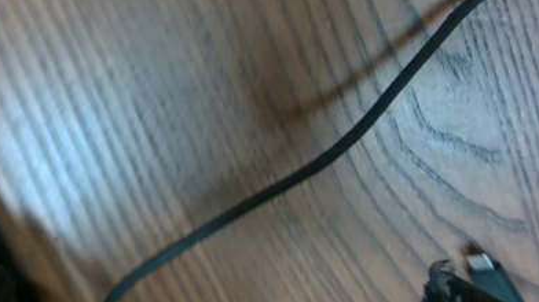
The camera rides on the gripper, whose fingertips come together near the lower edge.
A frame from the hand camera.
> In this image, how far are the gripper's fingertips from the plug near (484,264)? Measure in inches. Number only.
5
